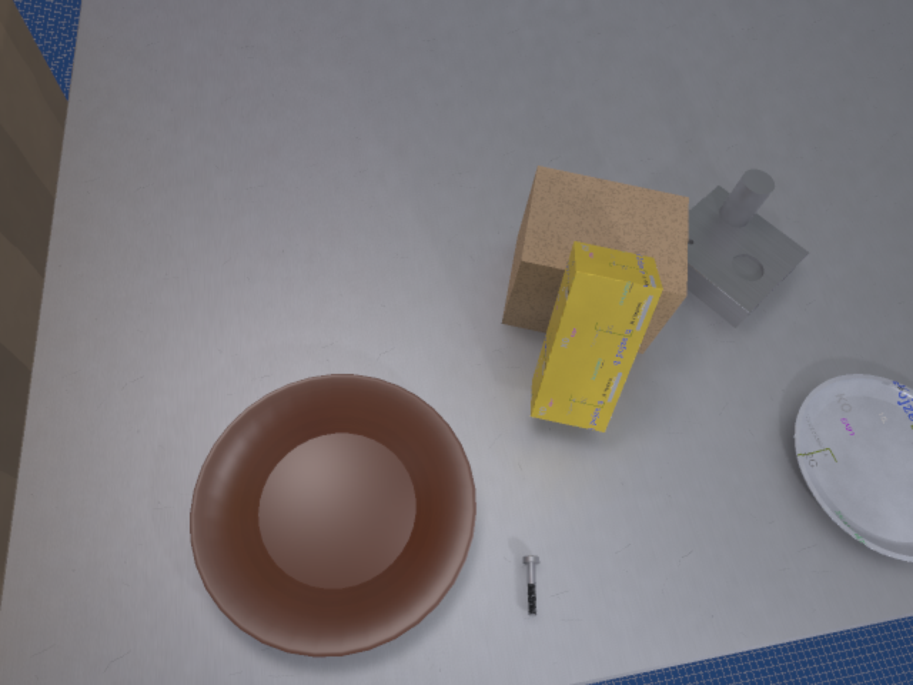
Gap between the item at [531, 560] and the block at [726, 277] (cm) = 26.4
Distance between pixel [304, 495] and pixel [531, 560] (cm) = 16.0
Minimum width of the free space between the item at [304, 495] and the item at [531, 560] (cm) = 3.8
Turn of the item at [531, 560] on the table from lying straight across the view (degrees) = 88
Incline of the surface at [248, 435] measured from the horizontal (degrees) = 21
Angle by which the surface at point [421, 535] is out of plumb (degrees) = 67
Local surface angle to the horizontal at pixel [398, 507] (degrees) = 0
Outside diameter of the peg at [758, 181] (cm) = 2.7
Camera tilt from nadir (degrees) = 29
